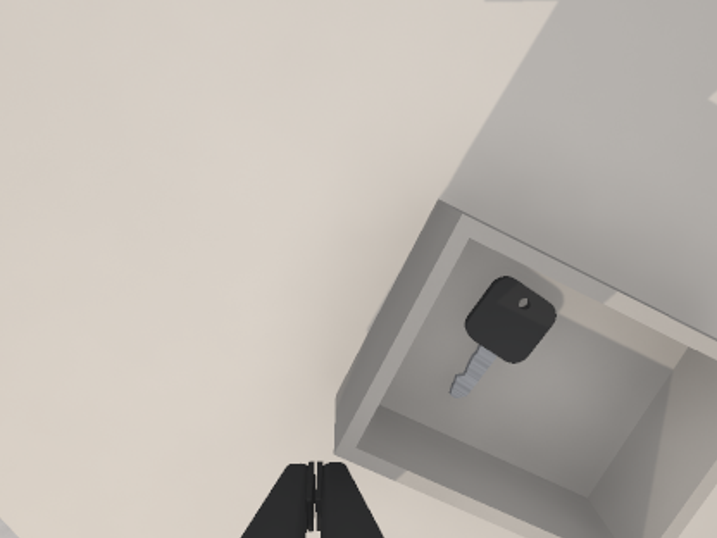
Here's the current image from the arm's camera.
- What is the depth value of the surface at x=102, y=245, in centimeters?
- 19.5 centimeters
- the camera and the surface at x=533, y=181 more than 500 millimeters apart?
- No
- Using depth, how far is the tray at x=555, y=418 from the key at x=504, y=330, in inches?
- 1.6 inches
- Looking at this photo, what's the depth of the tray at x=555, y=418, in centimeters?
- 20.9 centimeters
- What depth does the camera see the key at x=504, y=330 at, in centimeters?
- 19.7 centimeters
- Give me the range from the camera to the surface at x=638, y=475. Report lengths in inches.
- 7.8 inches
